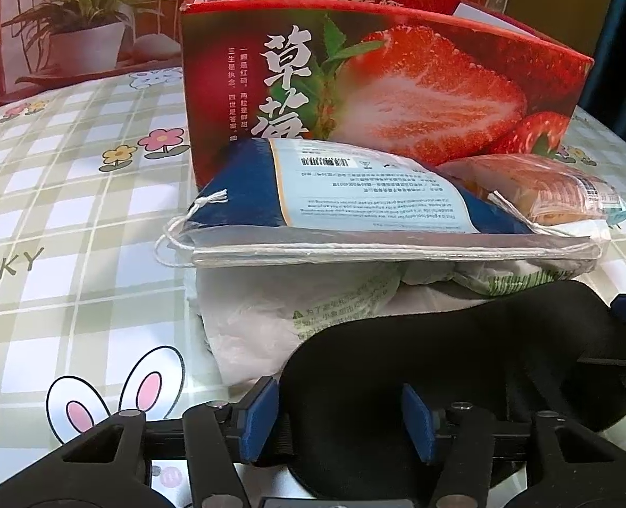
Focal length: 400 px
Query: what depth is the point at (230, 331) at
Answer in mm.
Result: 154
Query: What's the camera-distance offset of the point at (156, 13) beyond the point at (497, 146), in mm?
Result: 228
Query: I'd like to know which is nearer the camera: the point at (573, 76) or the point at (71, 154).
Result: point at (573, 76)
Query: Is the point at (222, 409) at less than 80mm from the camera? (Y/N)
Result: N
